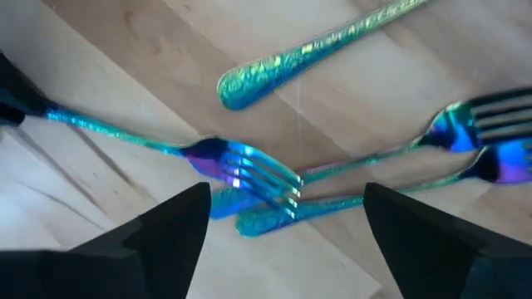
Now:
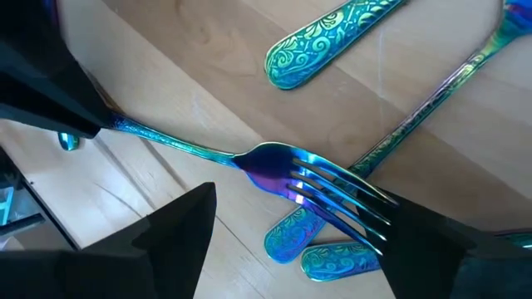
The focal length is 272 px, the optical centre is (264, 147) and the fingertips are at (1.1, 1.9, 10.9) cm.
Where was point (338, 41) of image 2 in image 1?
[275, 79]
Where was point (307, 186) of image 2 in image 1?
[243, 171]
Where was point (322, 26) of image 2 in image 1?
[265, 66]
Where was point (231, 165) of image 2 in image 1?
[177, 155]
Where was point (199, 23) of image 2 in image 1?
[150, 36]
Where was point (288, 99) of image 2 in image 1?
[233, 115]
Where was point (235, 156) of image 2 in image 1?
[181, 148]
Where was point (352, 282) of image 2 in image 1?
[275, 239]
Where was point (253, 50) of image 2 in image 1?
[202, 68]
